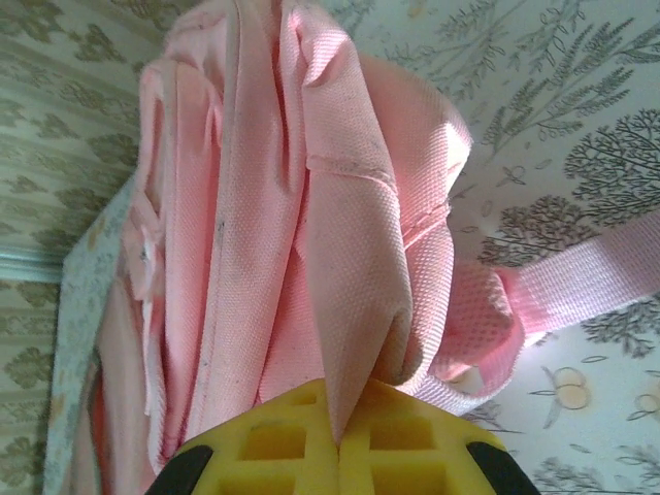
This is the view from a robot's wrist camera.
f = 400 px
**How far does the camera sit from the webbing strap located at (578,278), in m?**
approx. 0.148 meters

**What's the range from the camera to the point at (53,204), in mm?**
approx. 606 millimeters

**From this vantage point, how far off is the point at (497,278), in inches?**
approx. 6.2 inches

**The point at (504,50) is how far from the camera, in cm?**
approx. 19.2 centimeters

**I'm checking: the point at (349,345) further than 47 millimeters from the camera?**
yes

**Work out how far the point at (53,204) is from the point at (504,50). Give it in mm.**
approx. 656 millimeters

